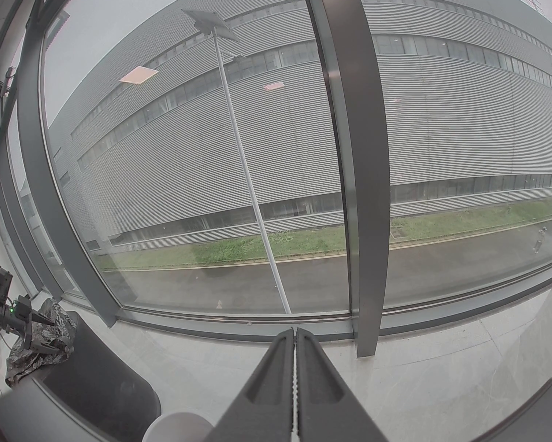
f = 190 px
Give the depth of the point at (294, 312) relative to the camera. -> I'd say 27.9 in.
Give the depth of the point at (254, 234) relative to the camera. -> I'd say 23.6 in.
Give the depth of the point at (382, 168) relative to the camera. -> I'd say 11.5 in.
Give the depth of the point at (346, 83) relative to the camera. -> I'd say 10.0 in.
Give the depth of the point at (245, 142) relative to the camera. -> I'd say 19.3 in.
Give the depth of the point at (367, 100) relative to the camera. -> I'd say 10.1 in.
